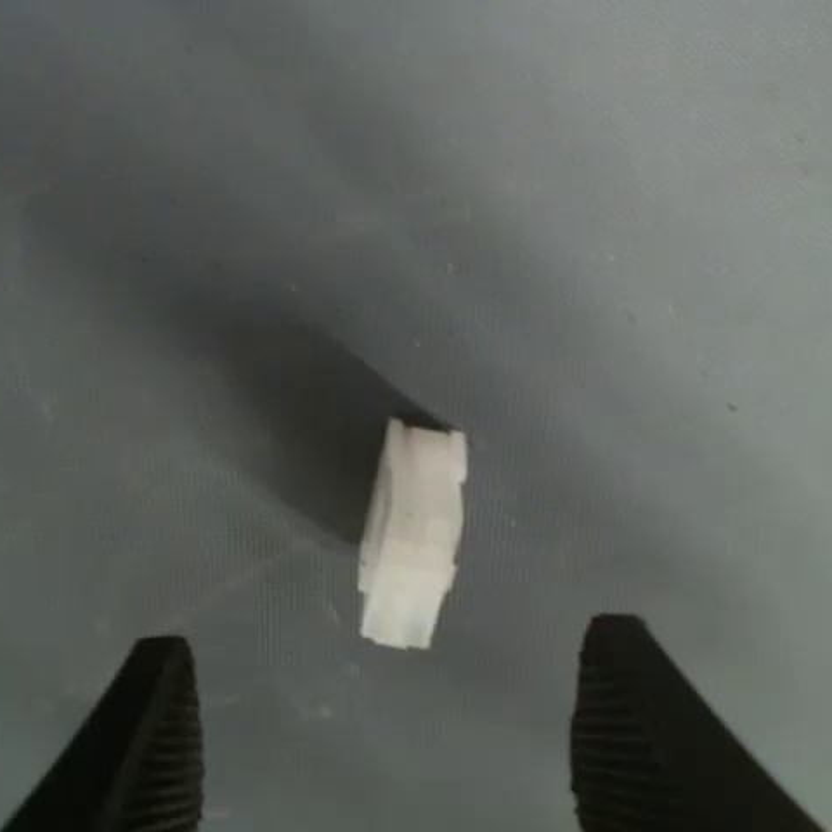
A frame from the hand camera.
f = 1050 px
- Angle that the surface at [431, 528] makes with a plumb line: 66°
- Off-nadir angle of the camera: 25°
